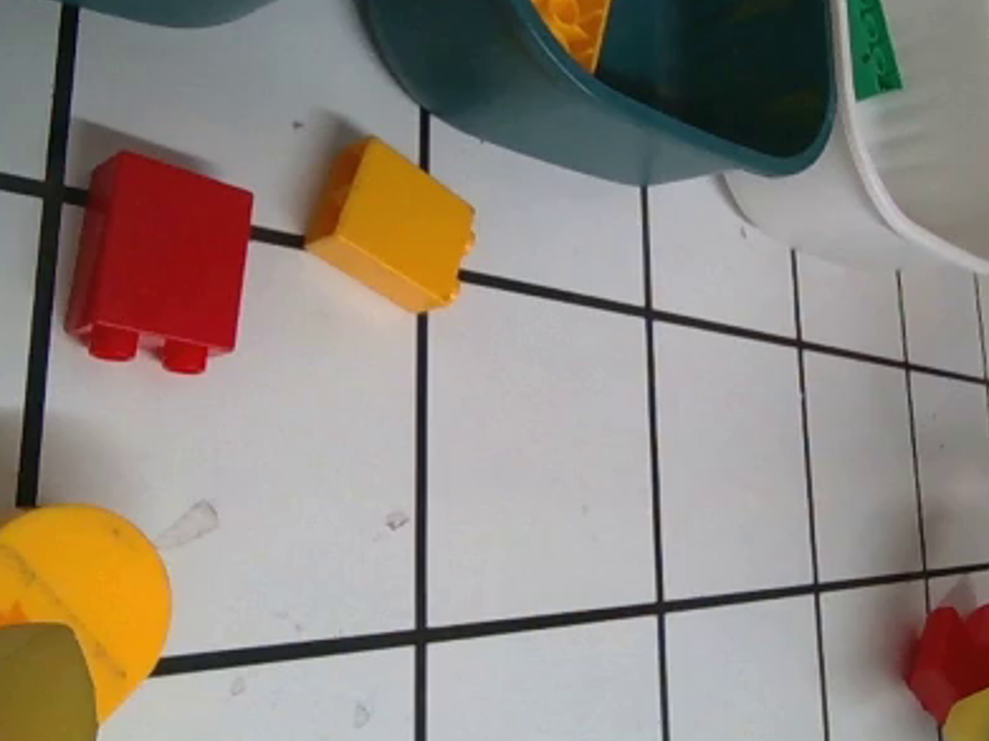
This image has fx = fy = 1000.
**Question:** Suppose the orange brick at (390, 223) leans over sideways onto the red brick at (158, 259). Which side of the orange brick at (390, 223) should be propped, left or right, camera's view?
**Answer:** left

**Question:** To avoid crossing, the arm entering from the image's left edge should take which object, the orange brick at (390, 223) or the red brick at (158, 259)?
**Answer:** the red brick

